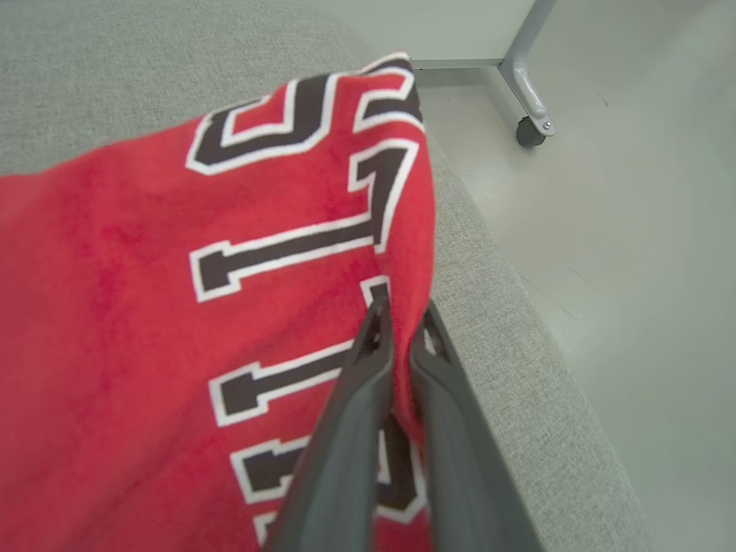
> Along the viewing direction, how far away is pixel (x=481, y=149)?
Roughly 78.3 centimeters
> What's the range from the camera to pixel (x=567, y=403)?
Roughly 18.3 centimeters
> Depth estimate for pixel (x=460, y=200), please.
Roughly 22.7 centimeters
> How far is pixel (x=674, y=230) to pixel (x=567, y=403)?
Roughly 78.8 centimeters
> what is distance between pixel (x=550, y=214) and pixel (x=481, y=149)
Roughly 19.7 centimeters
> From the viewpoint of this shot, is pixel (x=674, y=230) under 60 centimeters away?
No
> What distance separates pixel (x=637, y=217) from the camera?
Roughly 74.4 centimeters
